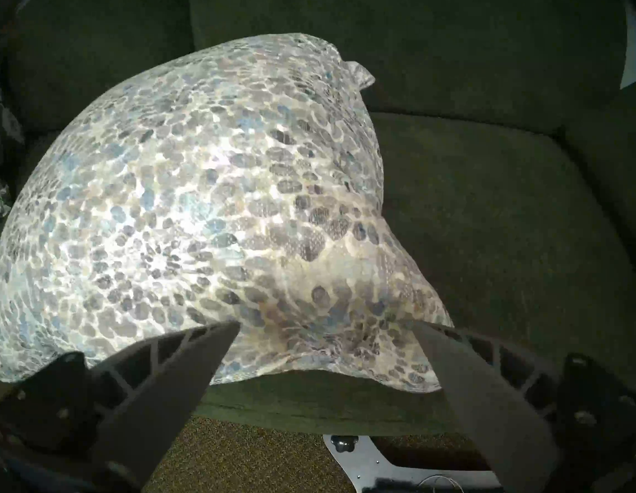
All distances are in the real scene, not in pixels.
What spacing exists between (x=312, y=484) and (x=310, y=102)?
86.0 centimetres

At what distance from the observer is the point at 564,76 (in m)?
0.419

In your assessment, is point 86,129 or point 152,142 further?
point 86,129

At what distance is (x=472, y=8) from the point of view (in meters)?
0.384

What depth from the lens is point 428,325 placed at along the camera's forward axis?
10.0cm

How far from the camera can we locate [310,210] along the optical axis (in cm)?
14.2

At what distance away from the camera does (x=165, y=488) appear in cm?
61.0

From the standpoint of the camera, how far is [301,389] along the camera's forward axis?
0.293 metres

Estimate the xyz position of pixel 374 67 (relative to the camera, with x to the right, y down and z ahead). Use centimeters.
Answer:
(10.7, -34.2, 48.4)

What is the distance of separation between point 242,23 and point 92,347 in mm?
569

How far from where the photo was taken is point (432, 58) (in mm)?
459

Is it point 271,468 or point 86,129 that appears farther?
point 271,468

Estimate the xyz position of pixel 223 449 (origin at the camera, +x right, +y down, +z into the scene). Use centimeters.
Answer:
(-26.9, 56.8, 67.6)

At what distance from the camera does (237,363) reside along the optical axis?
169mm

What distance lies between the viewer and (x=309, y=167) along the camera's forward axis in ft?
0.499

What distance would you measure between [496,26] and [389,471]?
3.212ft

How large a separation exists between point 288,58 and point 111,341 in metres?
0.264

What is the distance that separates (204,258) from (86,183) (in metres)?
0.101

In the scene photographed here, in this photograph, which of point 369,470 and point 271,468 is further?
point 271,468

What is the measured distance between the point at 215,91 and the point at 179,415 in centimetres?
19.4

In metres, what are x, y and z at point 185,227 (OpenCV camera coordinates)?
(-0.069, -0.010, 0.138)

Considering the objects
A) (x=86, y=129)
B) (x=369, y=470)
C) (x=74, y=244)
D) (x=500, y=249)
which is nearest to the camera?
(x=74, y=244)

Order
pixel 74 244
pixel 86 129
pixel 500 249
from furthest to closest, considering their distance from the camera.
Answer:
1. pixel 500 249
2. pixel 86 129
3. pixel 74 244
